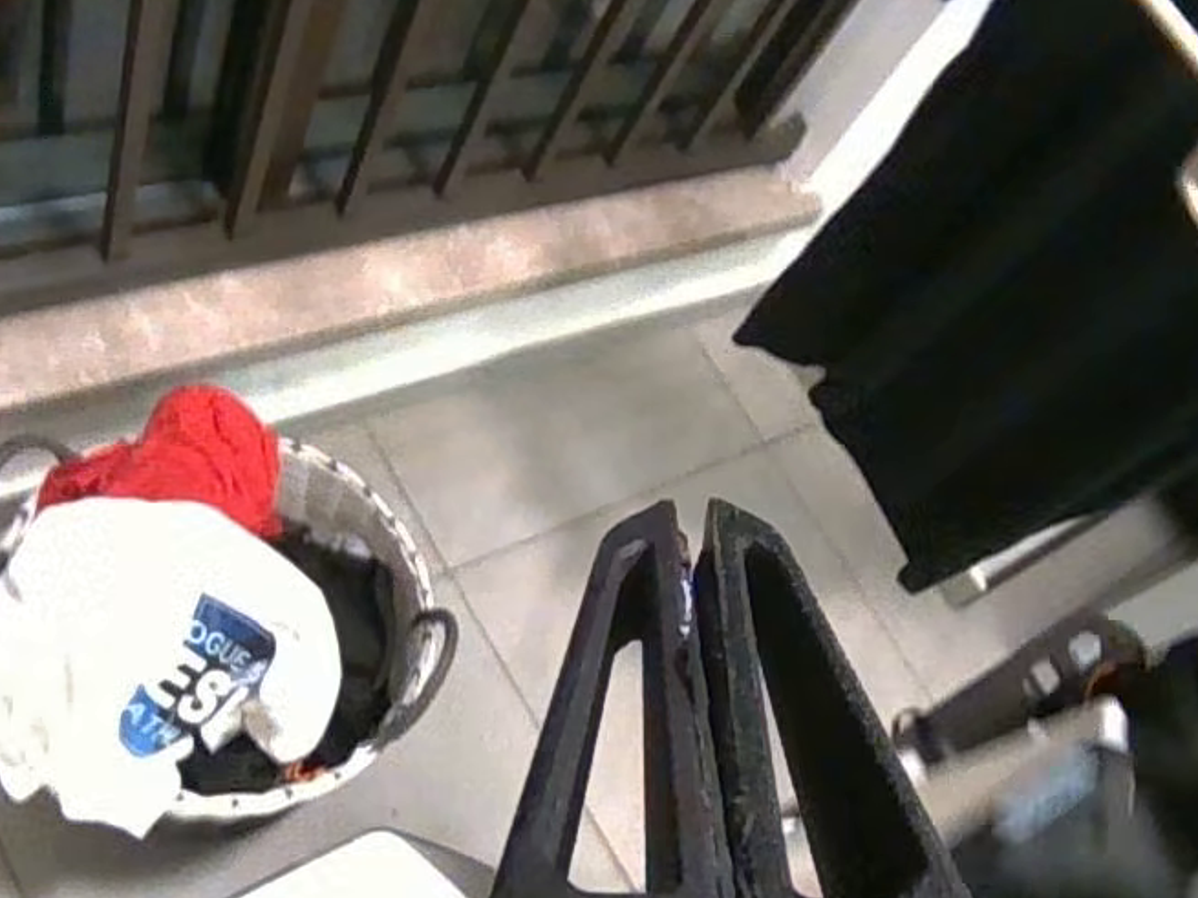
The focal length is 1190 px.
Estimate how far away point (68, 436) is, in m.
1.197
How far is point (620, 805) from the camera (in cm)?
152.6
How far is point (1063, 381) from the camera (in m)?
0.937
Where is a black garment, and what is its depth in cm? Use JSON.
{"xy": [1048, 350], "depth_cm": 93.0}
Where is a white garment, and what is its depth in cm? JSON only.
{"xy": [154, 642], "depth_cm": 91.2}
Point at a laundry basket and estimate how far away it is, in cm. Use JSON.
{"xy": [326, 500], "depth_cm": 118.3}
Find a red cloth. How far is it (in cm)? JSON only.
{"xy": [203, 459], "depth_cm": 106.3}
